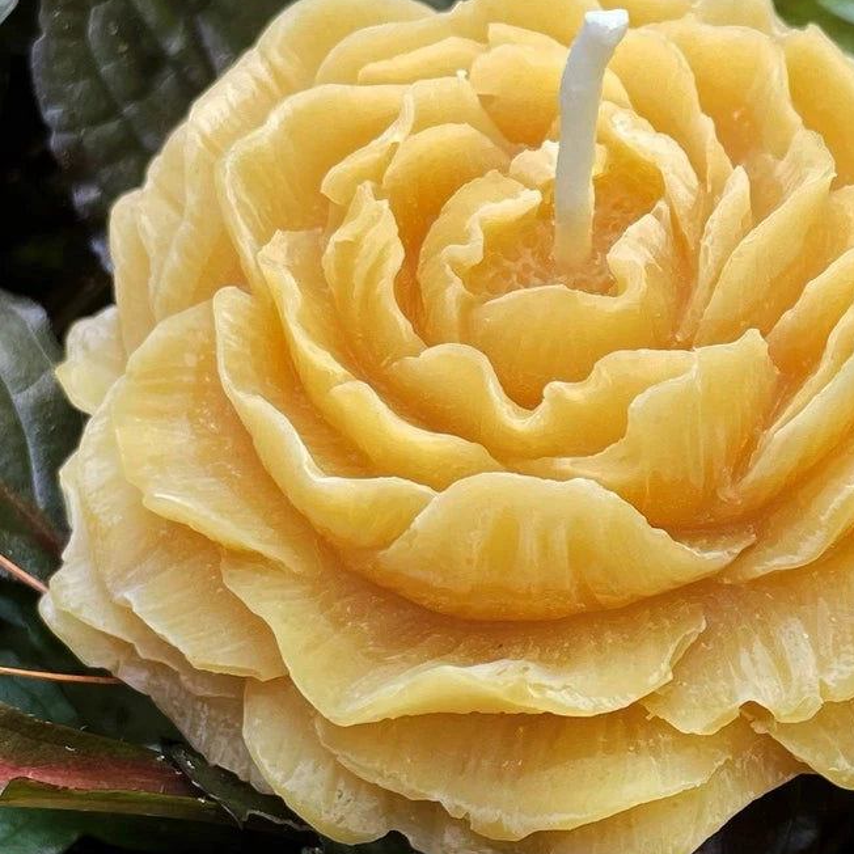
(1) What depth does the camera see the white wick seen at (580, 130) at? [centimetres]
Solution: Roughly 17.9 centimetres
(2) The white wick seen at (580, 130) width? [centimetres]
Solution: Roughly 0.3 centimetres
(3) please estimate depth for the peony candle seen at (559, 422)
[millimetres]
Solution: Roughly 174 millimetres
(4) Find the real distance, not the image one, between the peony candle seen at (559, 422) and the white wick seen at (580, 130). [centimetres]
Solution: Roughly 2.4 centimetres
